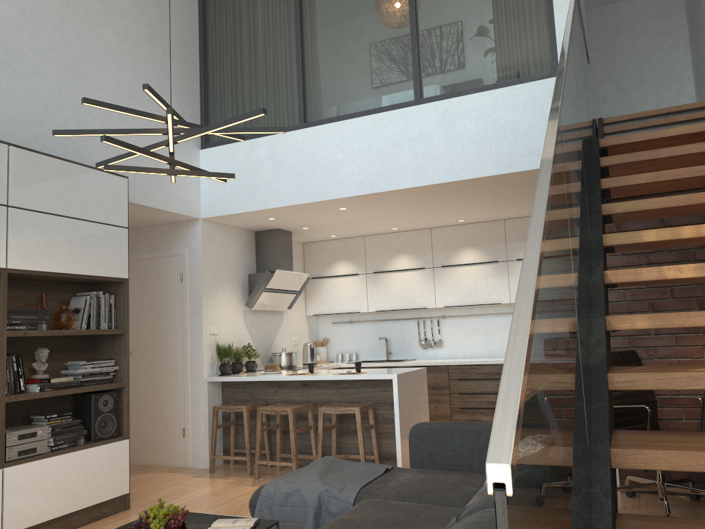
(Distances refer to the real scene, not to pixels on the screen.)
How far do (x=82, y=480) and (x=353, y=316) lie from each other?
4288mm

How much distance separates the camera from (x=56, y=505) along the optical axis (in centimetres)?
390

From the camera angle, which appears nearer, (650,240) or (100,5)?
(650,240)

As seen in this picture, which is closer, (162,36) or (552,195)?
(552,195)

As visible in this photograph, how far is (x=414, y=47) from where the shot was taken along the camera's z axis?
527 centimetres

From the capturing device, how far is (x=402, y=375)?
5180 millimetres

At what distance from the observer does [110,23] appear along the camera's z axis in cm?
517

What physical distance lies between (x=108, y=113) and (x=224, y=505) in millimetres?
3254

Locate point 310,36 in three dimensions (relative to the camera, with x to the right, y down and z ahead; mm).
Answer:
(-392, -2148, 5747)

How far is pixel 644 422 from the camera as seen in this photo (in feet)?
13.5

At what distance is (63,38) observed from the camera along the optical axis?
4.71 metres

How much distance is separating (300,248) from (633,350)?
177 inches

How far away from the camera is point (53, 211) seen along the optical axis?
4078 mm

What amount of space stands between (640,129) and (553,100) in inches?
169

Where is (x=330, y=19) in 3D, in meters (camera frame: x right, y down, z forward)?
(-0.21, -2.27, 5.67)

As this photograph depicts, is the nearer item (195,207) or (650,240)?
(650,240)

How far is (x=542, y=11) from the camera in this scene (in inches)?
191

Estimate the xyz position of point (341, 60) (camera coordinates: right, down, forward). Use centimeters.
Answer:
(-10, -186, 559)

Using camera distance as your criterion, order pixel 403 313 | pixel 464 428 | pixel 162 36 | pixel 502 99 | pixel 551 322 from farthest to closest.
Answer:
pixel 403 313
pixel 162 36
pixel 502 99
pixel 464 428
pixel 551 322

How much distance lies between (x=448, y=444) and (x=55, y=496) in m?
2.52

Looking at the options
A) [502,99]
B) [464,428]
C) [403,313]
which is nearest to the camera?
[464,428]

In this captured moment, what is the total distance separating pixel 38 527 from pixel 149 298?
2.76 meters

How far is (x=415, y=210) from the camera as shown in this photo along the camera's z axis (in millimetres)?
6135
